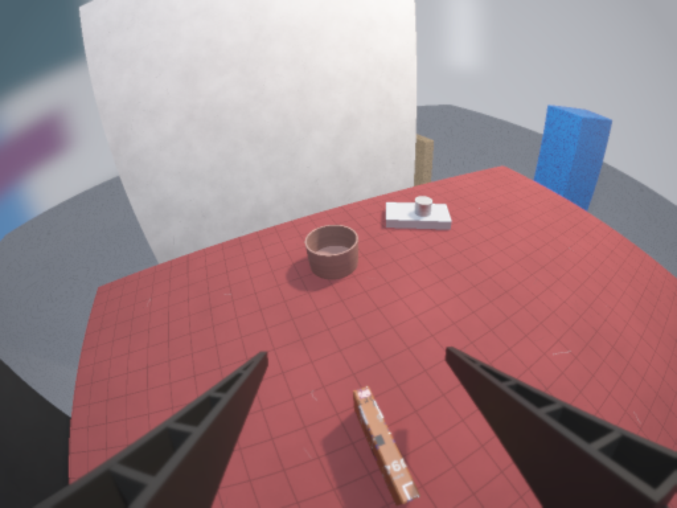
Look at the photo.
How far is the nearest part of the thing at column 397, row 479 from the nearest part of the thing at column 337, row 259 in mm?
110 millimetres
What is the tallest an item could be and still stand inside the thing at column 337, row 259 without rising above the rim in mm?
22 millimetres
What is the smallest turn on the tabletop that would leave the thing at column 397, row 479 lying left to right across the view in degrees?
72°
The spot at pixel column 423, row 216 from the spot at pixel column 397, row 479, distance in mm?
239 millimetres
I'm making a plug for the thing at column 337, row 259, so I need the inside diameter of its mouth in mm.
41 millimetres
